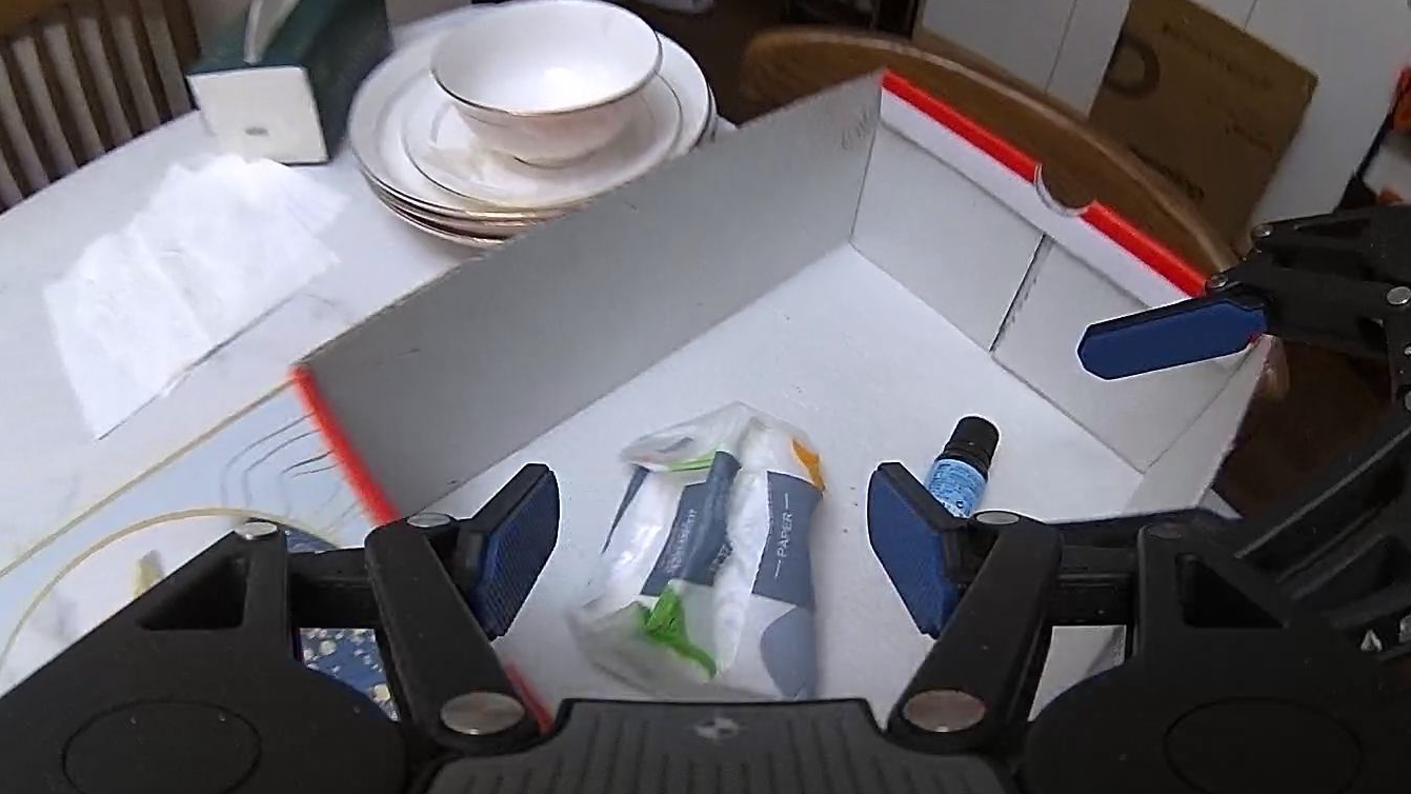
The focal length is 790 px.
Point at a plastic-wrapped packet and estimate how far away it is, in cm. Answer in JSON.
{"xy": [697, 600], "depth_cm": 23.6}
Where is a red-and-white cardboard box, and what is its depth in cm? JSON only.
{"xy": [860, 268], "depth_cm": 41.3}
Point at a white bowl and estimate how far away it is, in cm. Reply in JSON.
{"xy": [544, 77], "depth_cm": 41.2}
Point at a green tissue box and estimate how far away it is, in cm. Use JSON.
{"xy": [281, 105], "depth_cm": 41.2}
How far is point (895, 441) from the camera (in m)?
0.340
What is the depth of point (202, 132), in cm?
45.8
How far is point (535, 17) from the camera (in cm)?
41.1
